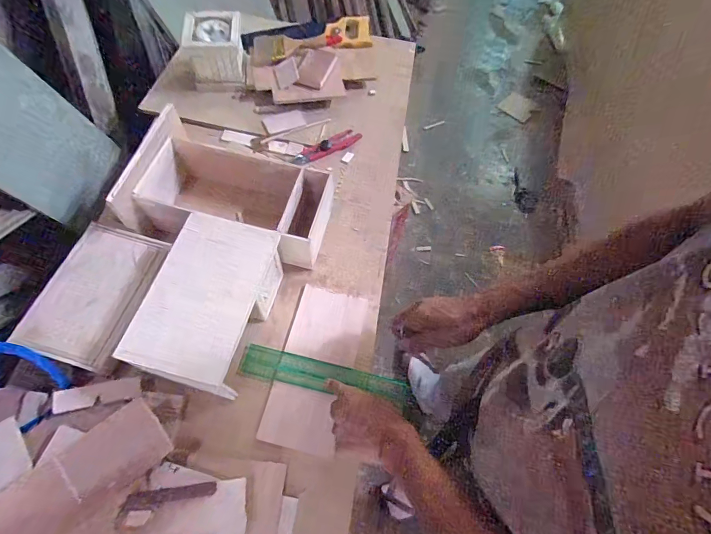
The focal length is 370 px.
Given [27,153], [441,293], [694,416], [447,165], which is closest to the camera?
[694,416]

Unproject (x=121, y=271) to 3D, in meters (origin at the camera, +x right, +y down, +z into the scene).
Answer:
(-0.366, 0.008, 0.585)

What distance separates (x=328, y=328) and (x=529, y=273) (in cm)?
128.1

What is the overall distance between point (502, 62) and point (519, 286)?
161.9cm

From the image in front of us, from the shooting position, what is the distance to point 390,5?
2.164 metres

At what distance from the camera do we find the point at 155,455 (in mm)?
486

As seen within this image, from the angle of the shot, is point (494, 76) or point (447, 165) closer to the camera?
point (447, 165)

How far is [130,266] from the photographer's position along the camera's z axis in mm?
589

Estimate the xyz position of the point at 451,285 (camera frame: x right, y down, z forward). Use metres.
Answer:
(0.403, 0.076, 1.569)

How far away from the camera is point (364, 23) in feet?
3.253

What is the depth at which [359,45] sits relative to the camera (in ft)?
3.042

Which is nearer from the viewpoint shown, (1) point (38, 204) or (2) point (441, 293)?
(1) point (38, 204)

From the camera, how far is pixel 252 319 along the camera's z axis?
2.050 ft

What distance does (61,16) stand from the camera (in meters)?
0.824

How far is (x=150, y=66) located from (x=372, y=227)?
0.827 m

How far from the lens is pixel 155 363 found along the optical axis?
0.468 meters

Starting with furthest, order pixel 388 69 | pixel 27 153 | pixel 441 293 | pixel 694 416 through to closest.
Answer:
pixel 441 293 → pixel 388 69 → pixel 27 153 → pixel 694 416

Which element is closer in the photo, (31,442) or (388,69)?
(31,442)

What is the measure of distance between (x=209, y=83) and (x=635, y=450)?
94.2 cm

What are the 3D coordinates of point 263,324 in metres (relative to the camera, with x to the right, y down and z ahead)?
(-0.153, 0.096, 0.619)

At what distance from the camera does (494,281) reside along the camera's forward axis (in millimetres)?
1600

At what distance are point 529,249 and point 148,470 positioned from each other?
158.8 centimetres

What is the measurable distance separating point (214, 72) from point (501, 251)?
1313mm
